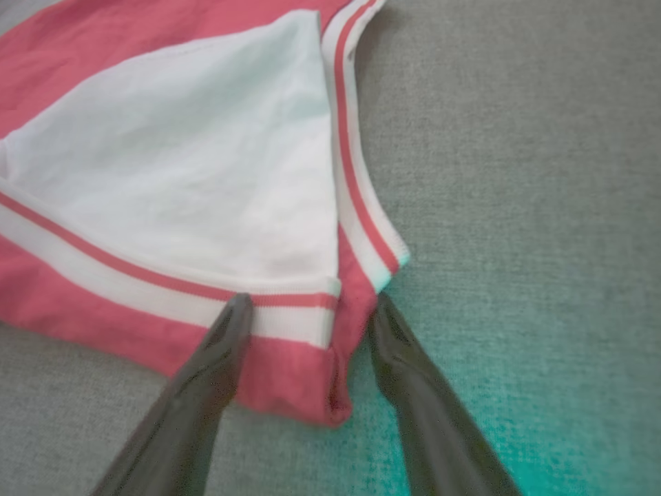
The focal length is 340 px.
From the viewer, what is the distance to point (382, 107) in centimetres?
14.0

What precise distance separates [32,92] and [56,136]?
4.92 inches

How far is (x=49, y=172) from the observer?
0.12 metres

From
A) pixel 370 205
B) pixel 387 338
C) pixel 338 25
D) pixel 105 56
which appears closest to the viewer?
pixel 387 338

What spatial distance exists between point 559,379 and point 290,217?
0.09 meters

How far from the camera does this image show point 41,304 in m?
0.10

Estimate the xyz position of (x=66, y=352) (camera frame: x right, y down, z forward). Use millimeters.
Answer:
(-92, 36, 108)

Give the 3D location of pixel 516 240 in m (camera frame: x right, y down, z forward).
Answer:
(0.055, -0.002, 0.105)

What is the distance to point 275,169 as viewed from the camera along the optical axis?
11.6 centimetres

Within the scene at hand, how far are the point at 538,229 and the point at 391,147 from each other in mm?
55

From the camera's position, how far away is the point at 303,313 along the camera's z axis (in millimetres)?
92

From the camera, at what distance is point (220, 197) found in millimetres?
115

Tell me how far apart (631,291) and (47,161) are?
0.19 metres

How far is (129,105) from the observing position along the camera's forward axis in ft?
0.39

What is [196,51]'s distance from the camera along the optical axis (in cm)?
12.6

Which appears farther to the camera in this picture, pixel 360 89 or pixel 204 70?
pixel 360 89

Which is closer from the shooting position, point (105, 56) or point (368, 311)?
point (368, 311)

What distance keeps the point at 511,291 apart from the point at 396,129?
0.07 meters

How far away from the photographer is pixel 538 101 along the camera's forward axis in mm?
132

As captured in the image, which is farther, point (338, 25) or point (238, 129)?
point (338, 25)

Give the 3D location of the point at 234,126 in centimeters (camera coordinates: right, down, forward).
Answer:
(-3.5, -4.4, 12.3)

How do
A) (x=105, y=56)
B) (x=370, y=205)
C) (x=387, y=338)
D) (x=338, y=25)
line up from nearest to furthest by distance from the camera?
(x=387, y=338) < (x=370, y=205) < (x=338, y=25) < (x=105, y=56)

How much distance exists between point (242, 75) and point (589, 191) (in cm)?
12.0
